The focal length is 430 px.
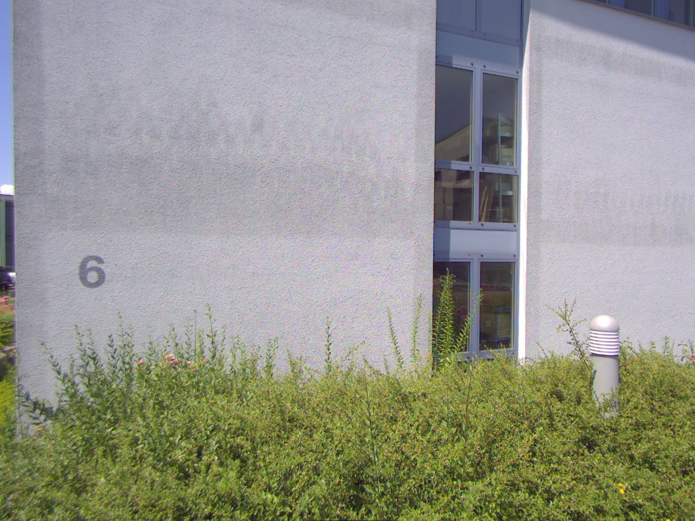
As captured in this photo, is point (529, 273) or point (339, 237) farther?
point (529, 273)

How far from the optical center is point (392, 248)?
6.83 meters

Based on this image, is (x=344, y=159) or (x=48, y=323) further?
(x=344, y=159)

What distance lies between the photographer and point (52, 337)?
532 cm

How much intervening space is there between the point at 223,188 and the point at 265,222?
0.73 metres

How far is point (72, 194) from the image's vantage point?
212 inches

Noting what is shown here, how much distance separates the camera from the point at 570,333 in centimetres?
805

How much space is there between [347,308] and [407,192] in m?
2.03

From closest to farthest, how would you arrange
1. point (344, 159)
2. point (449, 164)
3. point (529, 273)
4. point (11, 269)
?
point (11, 269) → point (344, 159) → point (449, 164) → point (529, 273)

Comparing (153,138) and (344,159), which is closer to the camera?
(153,138)

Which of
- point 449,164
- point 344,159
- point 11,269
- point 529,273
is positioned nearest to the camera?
point 11,269

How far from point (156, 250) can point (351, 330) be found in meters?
2.99

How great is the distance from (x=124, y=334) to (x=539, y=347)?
684 centimetres

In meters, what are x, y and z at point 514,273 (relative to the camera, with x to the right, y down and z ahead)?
(3.07, 0.23, 7.81)

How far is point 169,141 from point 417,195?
3.75m

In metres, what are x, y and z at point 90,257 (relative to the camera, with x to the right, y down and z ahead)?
(-3.23, -0.04, 5.43)

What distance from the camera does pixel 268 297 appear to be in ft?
20.3

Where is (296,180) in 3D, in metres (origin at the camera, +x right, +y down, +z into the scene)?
(-0.74, -1.12, 6.27)

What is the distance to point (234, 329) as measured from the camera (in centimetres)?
603

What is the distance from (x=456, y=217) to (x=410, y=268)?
1315 mm

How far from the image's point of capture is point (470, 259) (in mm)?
7465

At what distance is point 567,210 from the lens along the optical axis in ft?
26.1

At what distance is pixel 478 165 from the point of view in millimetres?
7514
